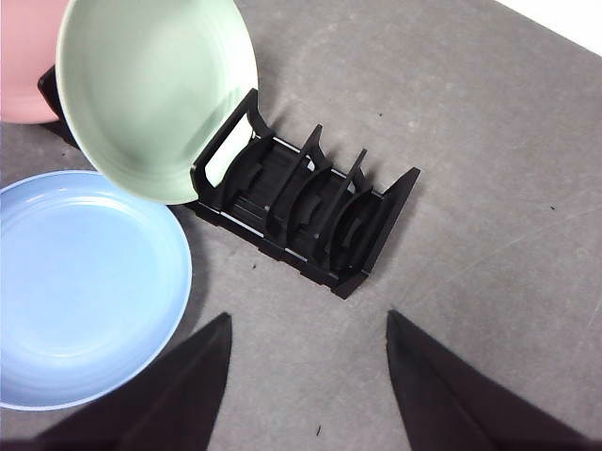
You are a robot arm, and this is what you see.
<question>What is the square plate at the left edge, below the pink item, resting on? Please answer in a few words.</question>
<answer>The plate is round, on a grey surface</answer>
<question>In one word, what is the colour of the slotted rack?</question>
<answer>Black</answer>
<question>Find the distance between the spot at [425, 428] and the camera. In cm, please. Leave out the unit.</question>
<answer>9.2</answer>
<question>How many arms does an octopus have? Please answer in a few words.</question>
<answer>Eight arms</answer>
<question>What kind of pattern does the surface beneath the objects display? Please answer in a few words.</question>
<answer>Mottled, with small dark specks</answer>
